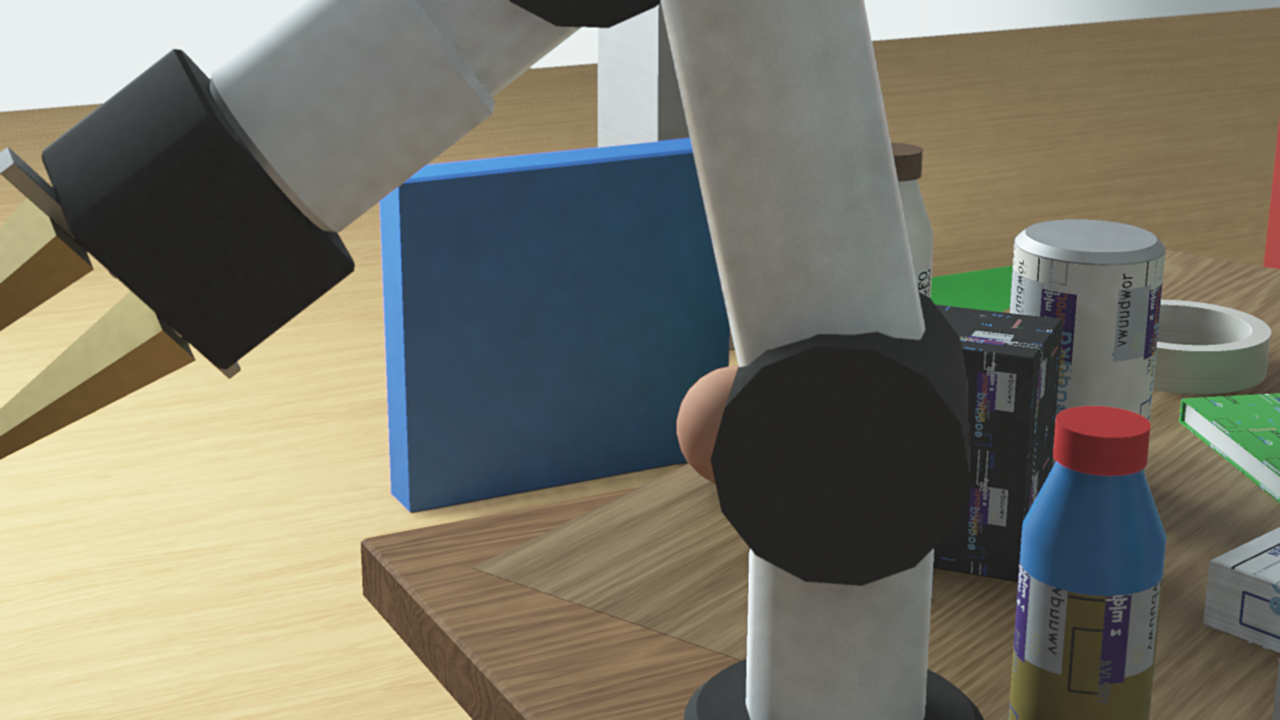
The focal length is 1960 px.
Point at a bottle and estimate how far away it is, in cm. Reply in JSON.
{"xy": [1090, 576], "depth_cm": 62.9}
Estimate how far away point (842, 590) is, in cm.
59.7
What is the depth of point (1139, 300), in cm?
86.0
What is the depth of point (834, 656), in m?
0.604
